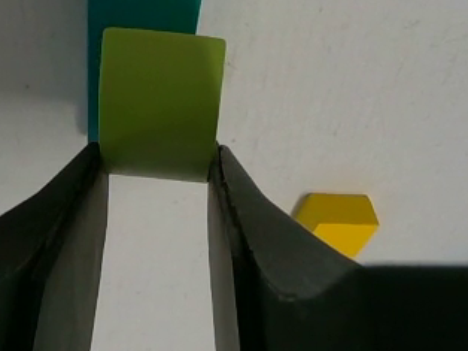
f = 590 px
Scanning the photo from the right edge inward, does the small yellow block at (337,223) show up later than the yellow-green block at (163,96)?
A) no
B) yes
A
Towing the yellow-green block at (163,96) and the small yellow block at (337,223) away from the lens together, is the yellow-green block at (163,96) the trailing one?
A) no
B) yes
B
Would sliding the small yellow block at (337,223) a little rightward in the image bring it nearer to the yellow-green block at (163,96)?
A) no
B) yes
A
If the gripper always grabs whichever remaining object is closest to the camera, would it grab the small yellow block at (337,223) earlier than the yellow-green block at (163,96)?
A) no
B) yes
A
